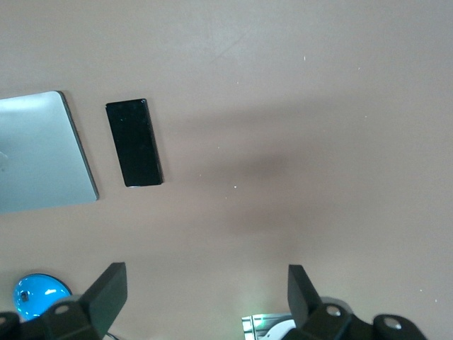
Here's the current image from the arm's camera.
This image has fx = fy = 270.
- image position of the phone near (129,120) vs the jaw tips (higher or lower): higher
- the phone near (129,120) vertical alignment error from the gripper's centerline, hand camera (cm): up 11.2
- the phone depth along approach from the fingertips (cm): 33.0
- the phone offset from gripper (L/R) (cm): left 15.8
